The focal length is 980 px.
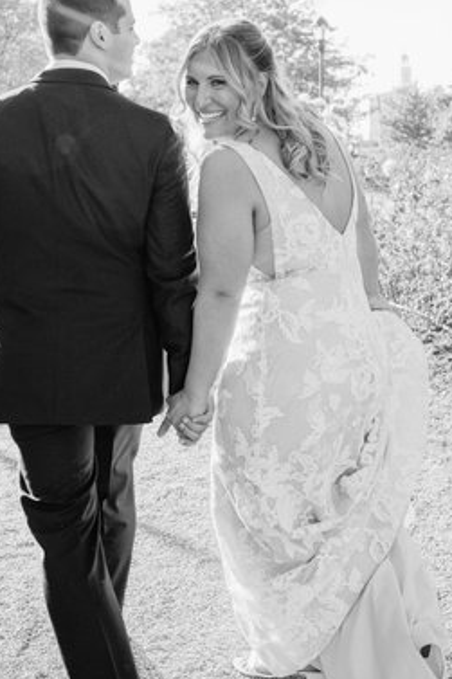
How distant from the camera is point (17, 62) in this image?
39256mm

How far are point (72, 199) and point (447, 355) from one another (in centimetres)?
438

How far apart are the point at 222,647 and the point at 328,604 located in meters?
0.65

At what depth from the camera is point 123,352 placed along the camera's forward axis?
2.53 m

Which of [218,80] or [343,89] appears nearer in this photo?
[218,80]

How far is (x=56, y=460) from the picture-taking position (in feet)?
8.27

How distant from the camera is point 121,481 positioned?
9.03 feet

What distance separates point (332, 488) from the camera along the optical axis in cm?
287

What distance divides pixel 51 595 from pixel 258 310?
3.04 ft

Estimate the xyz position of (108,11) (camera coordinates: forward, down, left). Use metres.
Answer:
(2.44, -0.83, 0.30)

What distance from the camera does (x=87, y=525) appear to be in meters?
2.59

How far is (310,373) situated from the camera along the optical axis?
9.11ft

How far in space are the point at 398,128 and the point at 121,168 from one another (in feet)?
152

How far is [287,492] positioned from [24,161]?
1.18 metres

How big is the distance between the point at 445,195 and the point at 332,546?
713 centimetres

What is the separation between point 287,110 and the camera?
270cm

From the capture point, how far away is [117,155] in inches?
94.5

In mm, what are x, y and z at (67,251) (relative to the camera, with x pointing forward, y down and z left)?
(2427, -218, 389)

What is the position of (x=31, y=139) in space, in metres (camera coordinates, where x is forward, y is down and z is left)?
(2.39, -0.49, 0.47)

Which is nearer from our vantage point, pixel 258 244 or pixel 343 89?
pixel 258 244

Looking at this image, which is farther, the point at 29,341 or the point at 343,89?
the point at 343,89
